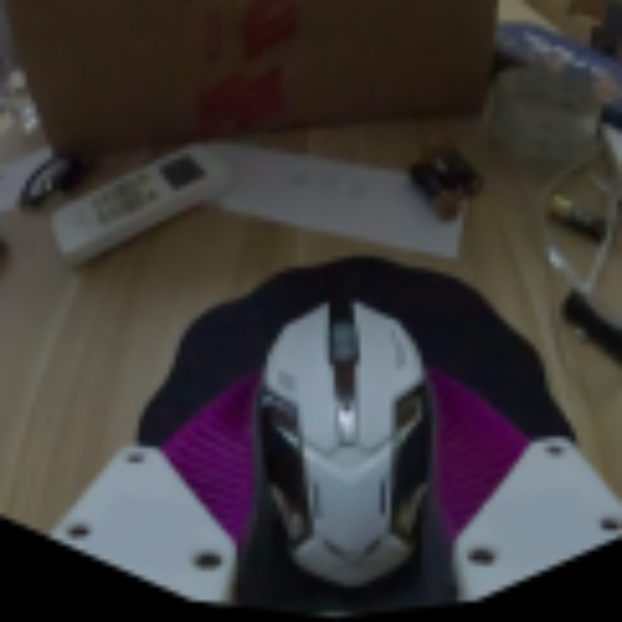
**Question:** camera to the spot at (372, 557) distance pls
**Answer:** 136 millimeters.

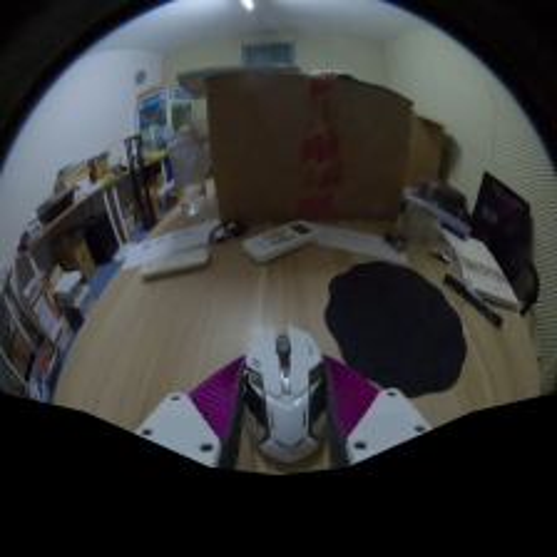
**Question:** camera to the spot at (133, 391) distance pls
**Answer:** 163 millimeters.

